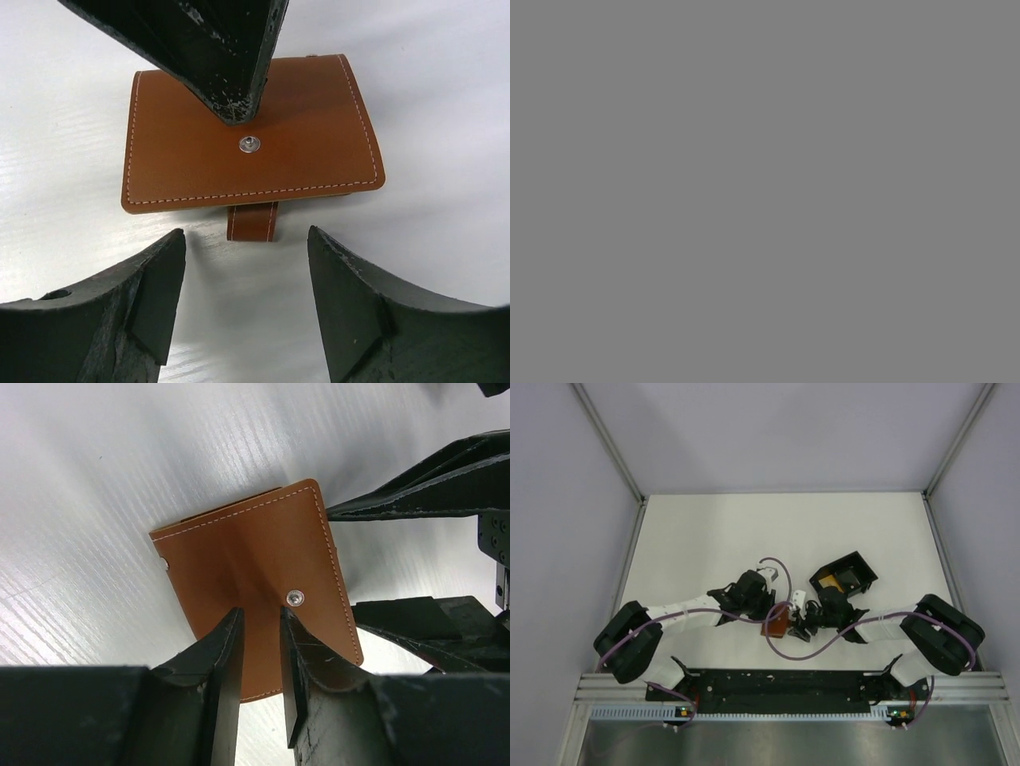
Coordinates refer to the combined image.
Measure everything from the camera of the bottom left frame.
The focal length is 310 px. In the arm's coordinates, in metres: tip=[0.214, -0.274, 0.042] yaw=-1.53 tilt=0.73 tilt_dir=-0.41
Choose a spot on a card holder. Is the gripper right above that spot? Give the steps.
Card holder: at (255, 551)
Spot straight below the gripper: (257, 611)
Error right in the image ≈ -0.001 m
Error up in the image ≈ 0.030 m
Image right, in the arm's axes = (cos(yaw), sin(yaw)) = (cos(-1.53), sin(-1.53)) = (0.041, -0.999)
Image up, in the arm's axes = (-sin(yaw), cos(yaw)) = (0.999, 0.041)
Move = error right * image right + error up * image up = -0.001 * (0.041, -0.999) + 0.030 * (0.999, 0.041) = (0.030, 0.002) m
Goal = tip + move = (0.214, -0.274) + (0.030, 0.002) = (0.244, -0.272) m
Length of the move = sqrt(0.030^2 + 0.002^2) = 0.030 m
Lined up (within 0.02 m)? 0.030 >= 0.02, so no
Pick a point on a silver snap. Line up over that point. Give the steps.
Silver snap: at (294, 597)
Spot straight below the gripper: (257, 611)
Error right in the image ≈ 0.018 m
Error up in the image ≈ 0.006 m
Image right, in the arm's axes = (cos(yaw), sin(yaw)) = (cos(-1.53), sin(-1.53)) = (0.041, -0.999)
Image up, in the arm's axes = (-sin(yaw), cos(yaw)) = (0.999, 0.041)
Move = error right * image right + error up * image up = 0.018 * (0.041, -0.999) + 0.006 * (0.999, 0.041) = (0.007, -0.018) m
Goal = tip + move = (0.214, -0.274) + (0.007, -0.018) = (0.221, -0.292) m
Length of the move = sqrt(0.007^2 + (-0.018)^2) = 0.019 m
Lined up before the move (within 0.02 m)? 0.019 < 0.02, so yes
